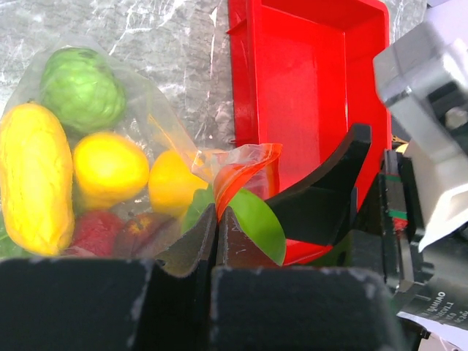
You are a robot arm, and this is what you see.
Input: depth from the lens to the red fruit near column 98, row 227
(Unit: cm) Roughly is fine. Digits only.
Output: 25
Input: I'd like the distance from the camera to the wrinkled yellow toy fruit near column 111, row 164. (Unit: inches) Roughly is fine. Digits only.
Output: 10
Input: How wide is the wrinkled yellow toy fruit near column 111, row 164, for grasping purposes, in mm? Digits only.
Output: 63
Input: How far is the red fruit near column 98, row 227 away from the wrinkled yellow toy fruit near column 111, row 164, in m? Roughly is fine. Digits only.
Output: 0.06
